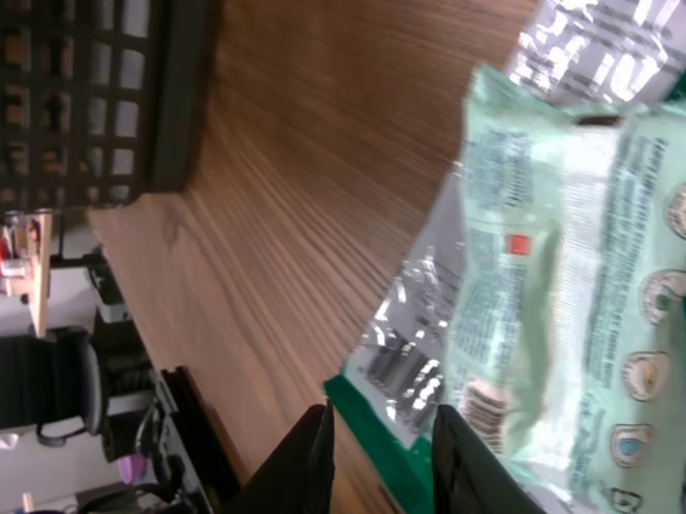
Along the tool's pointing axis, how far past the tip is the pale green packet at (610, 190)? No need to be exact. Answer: about 0.03 m
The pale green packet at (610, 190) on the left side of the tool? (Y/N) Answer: N
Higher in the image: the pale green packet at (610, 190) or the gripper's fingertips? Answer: the pale green packet at (610, 190)
